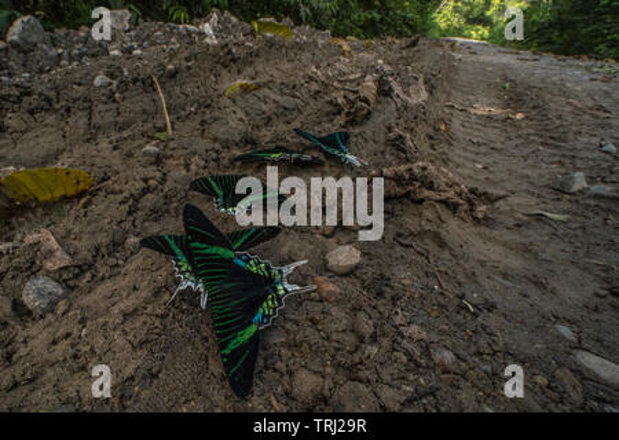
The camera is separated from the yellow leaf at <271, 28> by 59.3 centimetres.
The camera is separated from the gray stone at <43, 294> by 20.1 centimetres.
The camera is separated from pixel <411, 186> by 29.6 centimetres.
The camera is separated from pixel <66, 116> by 34.4 centimetres.
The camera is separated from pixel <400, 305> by 21.3 centimetres.
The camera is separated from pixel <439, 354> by 18.9 centimetres.
